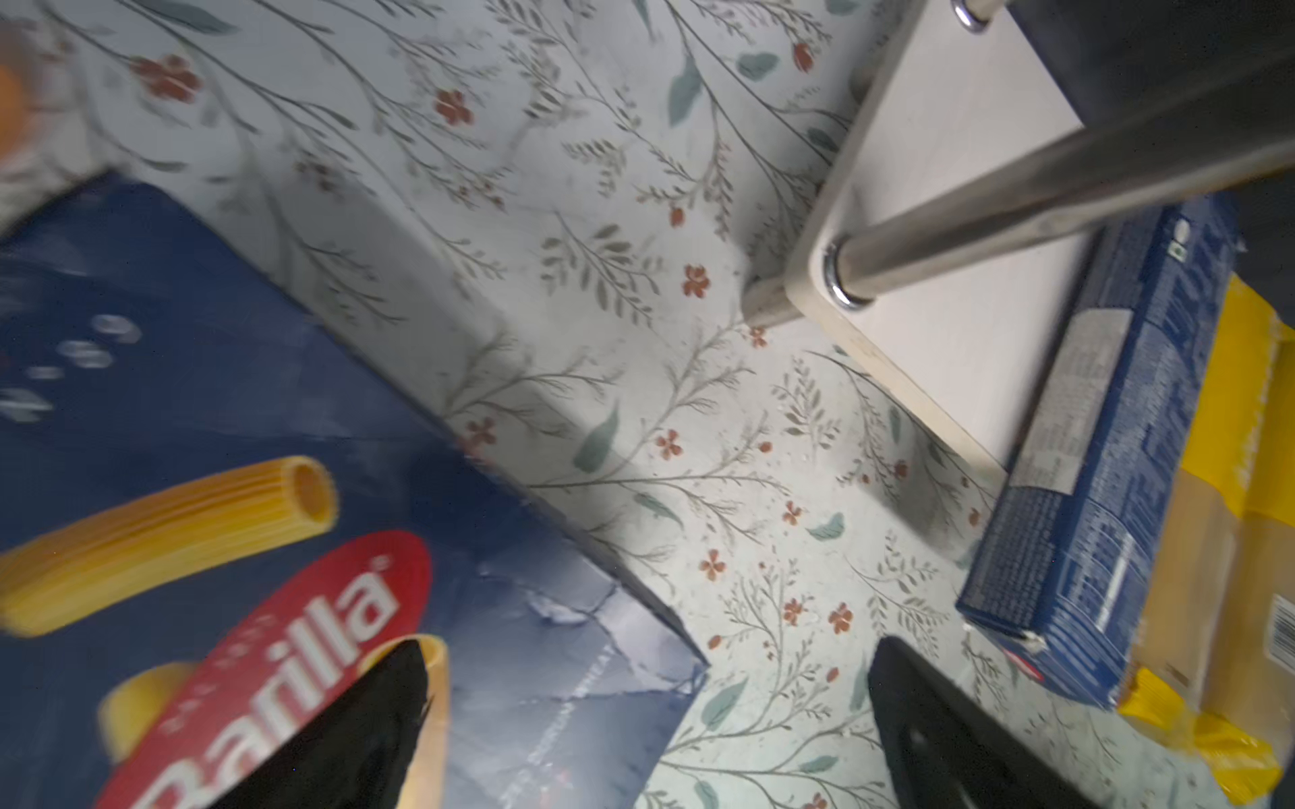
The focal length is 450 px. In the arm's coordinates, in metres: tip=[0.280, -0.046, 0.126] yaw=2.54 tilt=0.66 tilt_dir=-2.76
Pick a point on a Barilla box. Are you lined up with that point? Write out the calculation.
Barilla box: pixel (177, 392)
Spot straight below the gripper: (588, 594)
Error right in the picture ≈ -0.093 m
Error up in the picture ≈ 0.054 m
Picture right, in the arm's axes = (cos(yaw), sin(yaw)) = (cos(2.54), sin(2.54)) = (-0.824, 0.566)
Picture up, in the arm's axes = (-sin(yaw), cos(yaw)) = (-0.566, -0.824)
Move = error right × picture right + error up × picture up = -0.093 × (-0.824, 0.566) + 0.054 × (-0.566, -0.824) = (0.046, -0.097) m
Goal = tip + move = (0.280, -0.046) + (0.046, -0.097) = (0.326, -0.143) m
Distance to move = √(0.046² + (-0.097)²) = 0.107 m
Lined up (within 0.02 m)? 0.107 ≥ 0.02, so no
